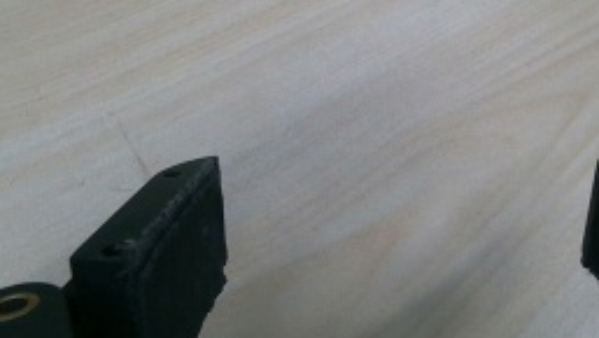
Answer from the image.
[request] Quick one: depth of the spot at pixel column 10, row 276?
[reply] Approx. 5.2 inches
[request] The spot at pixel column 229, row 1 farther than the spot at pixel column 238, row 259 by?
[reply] Approx. 1.1 inches
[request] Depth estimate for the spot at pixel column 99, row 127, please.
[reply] Approx. 5.7 inches
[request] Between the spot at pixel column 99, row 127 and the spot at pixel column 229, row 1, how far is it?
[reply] Approx. 2.1 inches
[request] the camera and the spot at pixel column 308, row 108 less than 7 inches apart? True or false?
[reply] True
